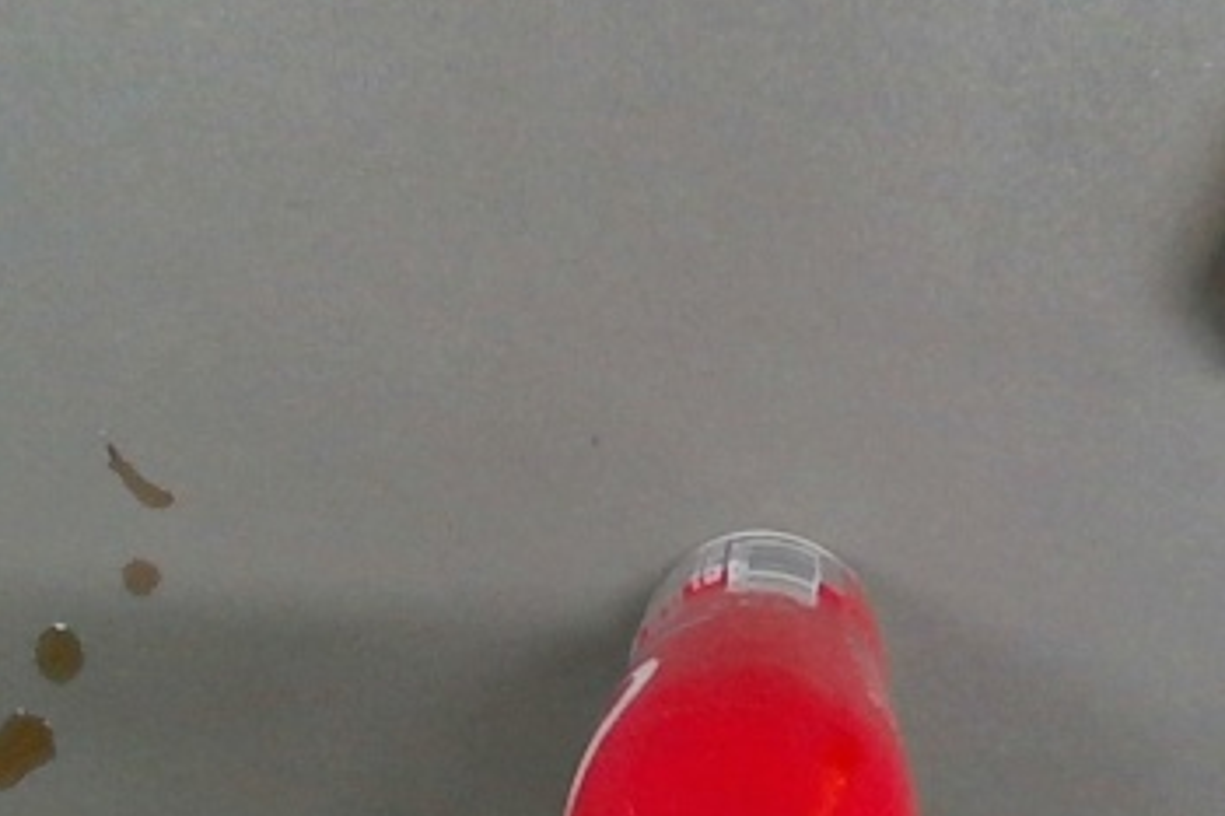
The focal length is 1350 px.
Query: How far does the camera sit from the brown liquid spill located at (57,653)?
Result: 309 mm
